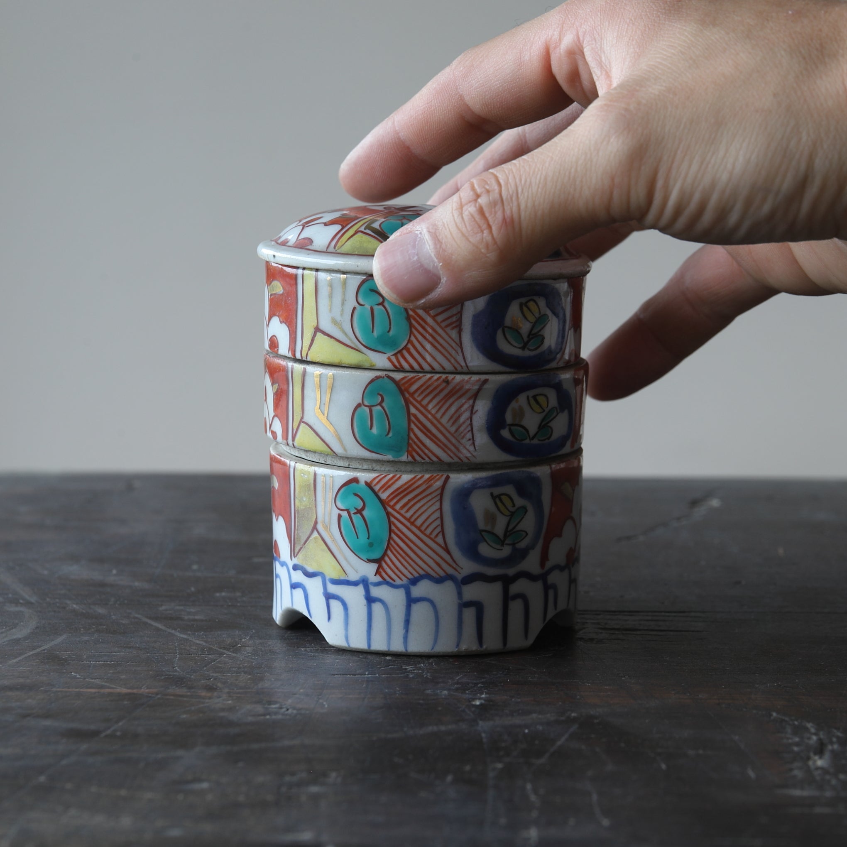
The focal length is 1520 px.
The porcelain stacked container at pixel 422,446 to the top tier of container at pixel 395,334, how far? Close to 3 centimeters.
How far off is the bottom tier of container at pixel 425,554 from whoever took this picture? About 39 centimeters from the camera.
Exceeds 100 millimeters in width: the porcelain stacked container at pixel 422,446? No.
